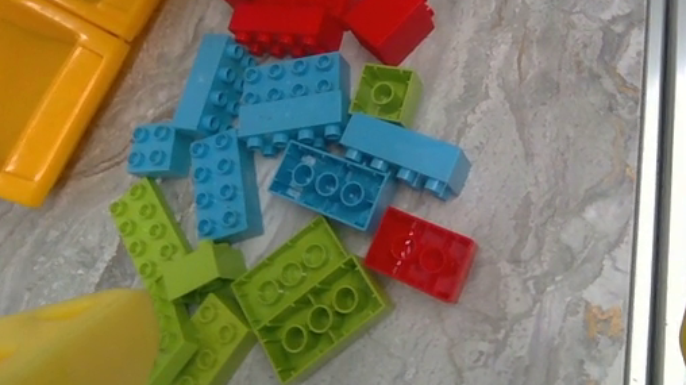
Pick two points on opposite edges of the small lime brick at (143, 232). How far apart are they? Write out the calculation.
Actual size ≈ 3.4 cm
Edge pixels: (124, 243), (173, 218)
Size in the image = √((173 - 124)² + (243 - 218)²) = 55 px
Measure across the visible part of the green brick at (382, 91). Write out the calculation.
Actual size ≈ 3.6 cm
Edge pixels: (358, 85), (419, 101)
Size in the image = √((419 - 358)² + (101 - 85)²) = 63 px
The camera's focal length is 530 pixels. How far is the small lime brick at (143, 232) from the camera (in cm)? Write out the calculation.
Depth = focal length · actual size / size in the image = 530 · 3.4 / 55 = 32.8 cm
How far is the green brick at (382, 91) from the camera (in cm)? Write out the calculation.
Depth = focal length · actual size / size in the image = 530 · 3.6 / 63 = 30.3 cm
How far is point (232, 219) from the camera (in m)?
0.293
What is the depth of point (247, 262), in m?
0.305
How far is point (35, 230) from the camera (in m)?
0.356
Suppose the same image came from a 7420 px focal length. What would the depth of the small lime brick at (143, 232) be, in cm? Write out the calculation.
Depth = focal length · actual size / size in the image = 7420 · 3.4 / 55 = 458.7 cm
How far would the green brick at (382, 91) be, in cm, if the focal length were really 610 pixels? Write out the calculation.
Depth = focal length · actual size / size in the image = 610 · 3.6 / 63 = 34.9 cm
